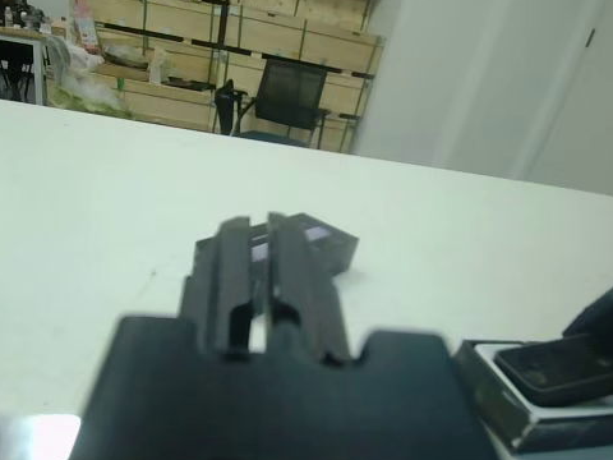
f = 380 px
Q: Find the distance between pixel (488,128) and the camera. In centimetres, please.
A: 229.4
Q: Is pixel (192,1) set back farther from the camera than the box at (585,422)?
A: Yes.
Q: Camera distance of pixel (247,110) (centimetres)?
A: 223.3
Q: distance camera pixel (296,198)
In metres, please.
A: 0.414
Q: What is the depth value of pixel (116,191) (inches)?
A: 12.9
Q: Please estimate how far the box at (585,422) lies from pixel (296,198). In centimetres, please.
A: 30.1
